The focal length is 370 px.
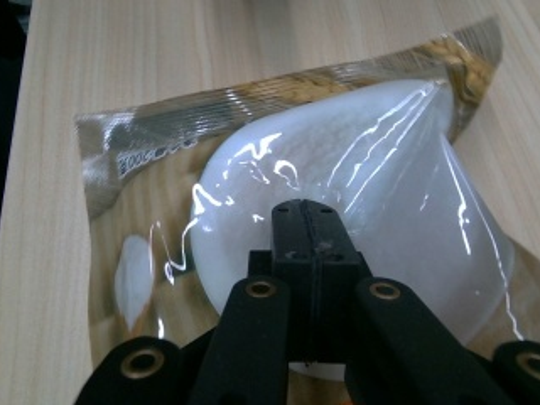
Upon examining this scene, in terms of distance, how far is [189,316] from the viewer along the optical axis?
9.5 cm

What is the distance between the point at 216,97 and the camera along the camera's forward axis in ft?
0.462

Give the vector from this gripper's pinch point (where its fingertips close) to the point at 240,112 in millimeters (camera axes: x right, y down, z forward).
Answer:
(-18, -39, 19)

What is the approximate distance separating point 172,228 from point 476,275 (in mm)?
83

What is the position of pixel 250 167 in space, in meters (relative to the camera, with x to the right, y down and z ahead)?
(-0.006, -0.010, 0.108)

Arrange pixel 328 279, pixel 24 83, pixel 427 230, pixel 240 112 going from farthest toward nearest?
pixel 24 83 > pixel 240 112 > pixel 427 230 > pixel 328 279

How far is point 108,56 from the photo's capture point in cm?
15.7

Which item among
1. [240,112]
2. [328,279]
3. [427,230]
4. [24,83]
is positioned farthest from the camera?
[24,83]

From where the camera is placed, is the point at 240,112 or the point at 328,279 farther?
the point at 240,112

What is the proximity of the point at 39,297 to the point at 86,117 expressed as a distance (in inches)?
2.78

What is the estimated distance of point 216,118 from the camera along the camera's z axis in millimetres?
131

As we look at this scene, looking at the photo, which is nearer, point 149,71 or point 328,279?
point 328,279

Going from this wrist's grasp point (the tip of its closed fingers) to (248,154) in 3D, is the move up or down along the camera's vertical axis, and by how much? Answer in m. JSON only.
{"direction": "up", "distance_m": 0.021}

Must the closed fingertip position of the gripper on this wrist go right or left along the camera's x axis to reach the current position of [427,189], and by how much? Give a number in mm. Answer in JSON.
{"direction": "right", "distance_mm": 37}

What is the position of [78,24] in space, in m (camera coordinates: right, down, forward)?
(-0.087, -0.081, 0.164)

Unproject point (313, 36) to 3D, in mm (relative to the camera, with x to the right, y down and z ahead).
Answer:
(19, -73, 160)

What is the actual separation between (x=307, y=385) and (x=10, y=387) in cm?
9.3

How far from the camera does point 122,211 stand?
122mm

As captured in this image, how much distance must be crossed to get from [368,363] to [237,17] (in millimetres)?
153

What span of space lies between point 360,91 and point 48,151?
11.8 cm

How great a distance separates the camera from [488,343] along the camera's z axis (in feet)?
0.302

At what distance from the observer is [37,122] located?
0.146m

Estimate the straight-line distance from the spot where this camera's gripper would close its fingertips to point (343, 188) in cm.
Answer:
1.9

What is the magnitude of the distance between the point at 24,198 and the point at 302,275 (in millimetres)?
116

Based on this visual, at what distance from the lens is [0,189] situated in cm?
19.3

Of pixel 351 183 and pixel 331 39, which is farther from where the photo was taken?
pixel 331 39

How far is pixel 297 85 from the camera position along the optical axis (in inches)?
5.53
